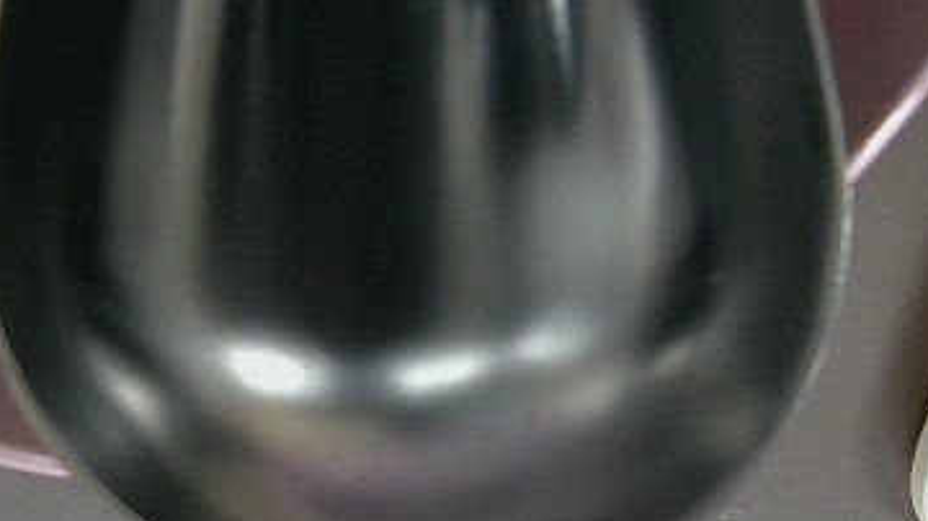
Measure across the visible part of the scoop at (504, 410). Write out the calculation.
Real size ≈ 8.4 cm
Opposite edges: (29, 410), (784, 410)
Size in pixels = 784 − 29 = 755 px
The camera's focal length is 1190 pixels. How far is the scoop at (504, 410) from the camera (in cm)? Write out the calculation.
Depth = focal length × real size / size in pixels = 1190 × 8.4 / 755 = 13.2 cm
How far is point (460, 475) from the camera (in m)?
0.125
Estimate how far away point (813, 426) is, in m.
0.298
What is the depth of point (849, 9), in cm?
17.6
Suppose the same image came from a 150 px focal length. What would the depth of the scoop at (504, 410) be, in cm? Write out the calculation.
Depth = focal length × real size / size in pixels = 150 × 8.4 / 755 = 1.7 cm
